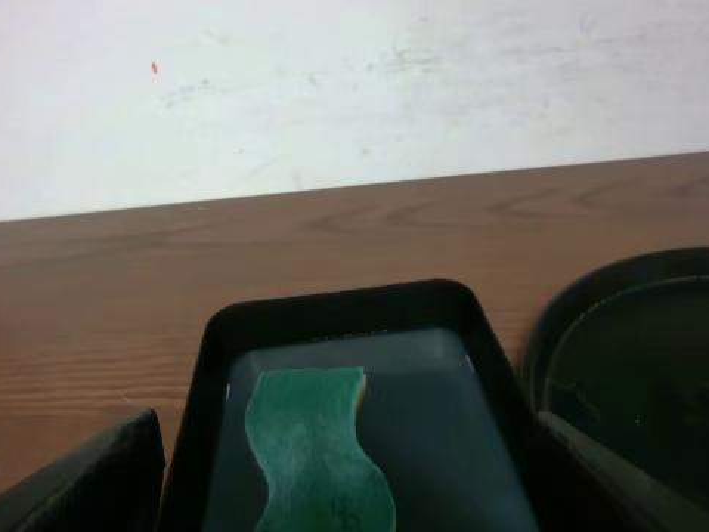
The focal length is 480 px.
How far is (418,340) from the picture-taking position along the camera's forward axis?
35.5 cm

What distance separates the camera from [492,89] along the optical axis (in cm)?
55.1

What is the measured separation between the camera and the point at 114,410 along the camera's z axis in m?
0.325

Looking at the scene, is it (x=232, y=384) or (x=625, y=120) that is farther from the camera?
(x=625, y=120)

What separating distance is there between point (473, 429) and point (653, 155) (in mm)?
496

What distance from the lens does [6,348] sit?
39.2 centimetres

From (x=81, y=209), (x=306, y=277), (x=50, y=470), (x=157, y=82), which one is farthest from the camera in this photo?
(x=81, y=209)

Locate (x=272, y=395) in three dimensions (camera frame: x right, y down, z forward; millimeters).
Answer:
(-49, 76, 282)

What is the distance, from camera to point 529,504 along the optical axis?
0.245 metres

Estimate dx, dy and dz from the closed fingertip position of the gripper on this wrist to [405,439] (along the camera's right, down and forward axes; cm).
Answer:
(3.3, 6.9, 19.0)

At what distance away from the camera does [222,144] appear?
1.864ft

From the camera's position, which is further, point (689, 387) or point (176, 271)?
point (176, 271)

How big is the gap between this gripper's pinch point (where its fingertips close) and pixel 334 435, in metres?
0.171

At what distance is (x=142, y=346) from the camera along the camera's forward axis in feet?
1.249

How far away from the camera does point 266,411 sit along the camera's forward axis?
27.5cm

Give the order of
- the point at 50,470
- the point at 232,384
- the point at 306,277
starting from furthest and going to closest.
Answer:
the point at 306,277 → the point at 232,384 → the point at 50,470

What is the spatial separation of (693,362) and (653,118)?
38.1 centimetres

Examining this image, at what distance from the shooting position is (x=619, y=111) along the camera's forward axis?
0.572 m

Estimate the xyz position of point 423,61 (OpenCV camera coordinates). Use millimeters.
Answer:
(75, -226, 531)

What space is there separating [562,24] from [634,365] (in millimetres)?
386

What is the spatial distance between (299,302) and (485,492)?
0.561 ft

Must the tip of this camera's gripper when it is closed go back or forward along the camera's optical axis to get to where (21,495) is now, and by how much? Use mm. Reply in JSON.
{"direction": "back", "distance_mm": 30}

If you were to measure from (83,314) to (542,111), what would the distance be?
21.15 inches

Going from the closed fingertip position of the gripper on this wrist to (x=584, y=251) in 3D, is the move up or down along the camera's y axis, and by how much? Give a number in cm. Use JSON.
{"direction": "up", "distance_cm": 4.7}

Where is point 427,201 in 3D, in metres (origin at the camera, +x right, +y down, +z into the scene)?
(0.083, -0.073, 0.551)

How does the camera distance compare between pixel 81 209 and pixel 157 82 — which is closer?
pixel 157 82

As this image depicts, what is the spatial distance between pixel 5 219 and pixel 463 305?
0.603 meters
